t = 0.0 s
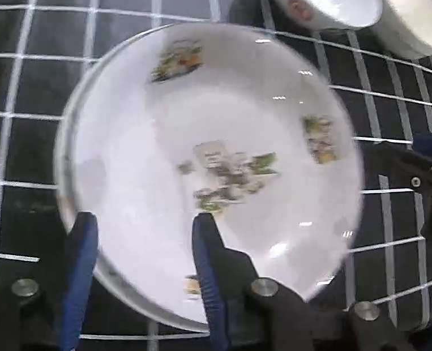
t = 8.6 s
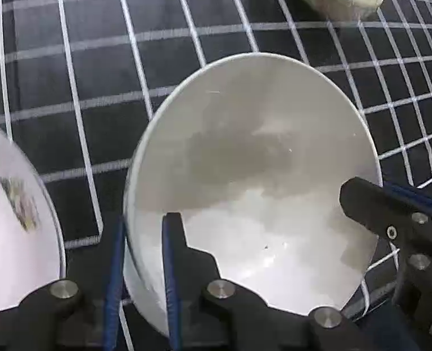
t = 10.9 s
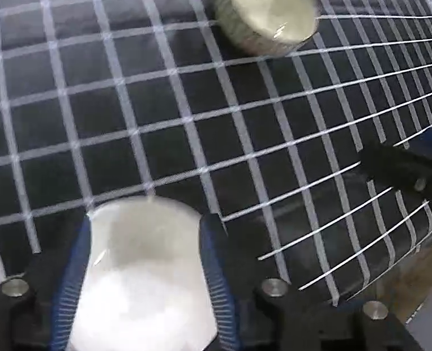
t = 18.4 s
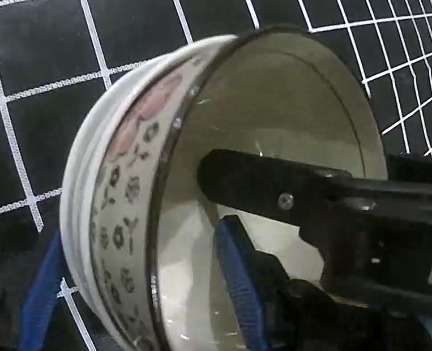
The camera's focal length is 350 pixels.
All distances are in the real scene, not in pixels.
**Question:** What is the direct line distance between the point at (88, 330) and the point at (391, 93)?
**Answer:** Approximately 31.7cm.

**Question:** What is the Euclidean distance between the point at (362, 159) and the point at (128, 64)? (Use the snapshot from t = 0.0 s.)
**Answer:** ~21.1cm

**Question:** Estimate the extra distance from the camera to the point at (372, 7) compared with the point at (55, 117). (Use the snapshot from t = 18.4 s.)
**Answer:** Something like 14.7cm.

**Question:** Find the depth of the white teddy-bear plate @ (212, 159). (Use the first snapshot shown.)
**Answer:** Close to 22.6cm.

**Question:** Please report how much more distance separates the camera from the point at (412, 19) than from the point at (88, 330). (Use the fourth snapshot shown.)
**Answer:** My estimate is 19.2cm.

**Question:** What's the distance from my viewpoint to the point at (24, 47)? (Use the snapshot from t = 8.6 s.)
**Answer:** 20.6cm from the camera.

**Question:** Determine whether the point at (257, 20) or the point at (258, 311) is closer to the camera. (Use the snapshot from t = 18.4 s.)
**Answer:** The point at (258, 311) is closer.

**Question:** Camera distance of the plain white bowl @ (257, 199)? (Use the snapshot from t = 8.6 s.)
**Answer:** Roughly 17.8cm from the viewpoint.

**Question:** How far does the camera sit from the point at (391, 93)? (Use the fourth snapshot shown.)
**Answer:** 30.4cm.

